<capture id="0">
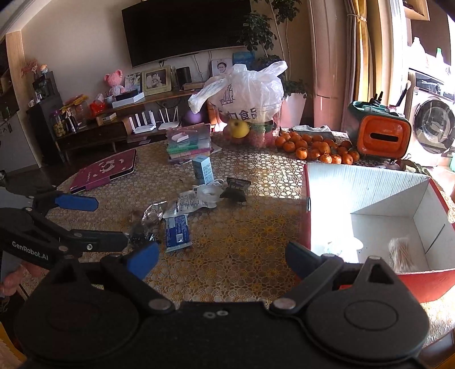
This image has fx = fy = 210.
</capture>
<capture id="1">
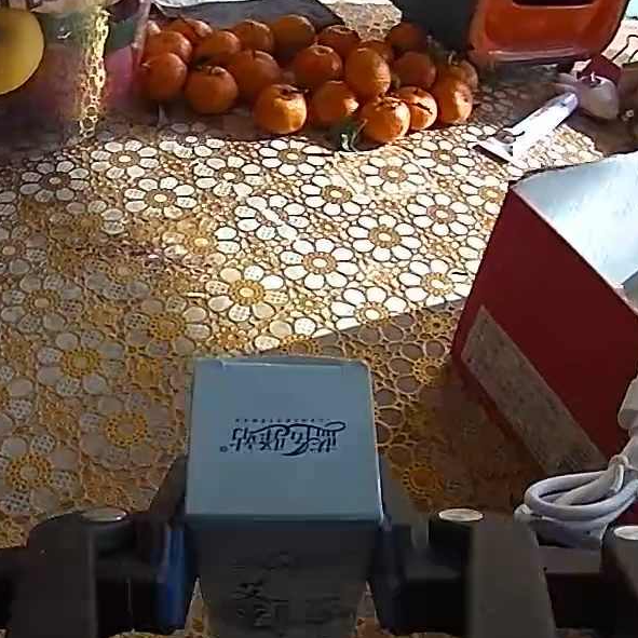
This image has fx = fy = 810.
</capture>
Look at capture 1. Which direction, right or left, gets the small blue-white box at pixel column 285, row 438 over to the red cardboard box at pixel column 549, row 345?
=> right
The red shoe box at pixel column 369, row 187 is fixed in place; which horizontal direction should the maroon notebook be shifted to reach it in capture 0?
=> right
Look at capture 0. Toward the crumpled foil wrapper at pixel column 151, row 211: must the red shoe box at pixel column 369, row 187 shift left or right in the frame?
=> left
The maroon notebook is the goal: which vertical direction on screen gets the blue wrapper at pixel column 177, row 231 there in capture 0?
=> up
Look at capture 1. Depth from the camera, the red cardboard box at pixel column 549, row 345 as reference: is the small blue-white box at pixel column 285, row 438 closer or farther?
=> closer
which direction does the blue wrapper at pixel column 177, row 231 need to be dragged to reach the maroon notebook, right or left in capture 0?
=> left
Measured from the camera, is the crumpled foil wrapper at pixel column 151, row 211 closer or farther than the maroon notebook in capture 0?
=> closer
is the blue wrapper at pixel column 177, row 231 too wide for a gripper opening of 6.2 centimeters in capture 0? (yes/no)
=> no
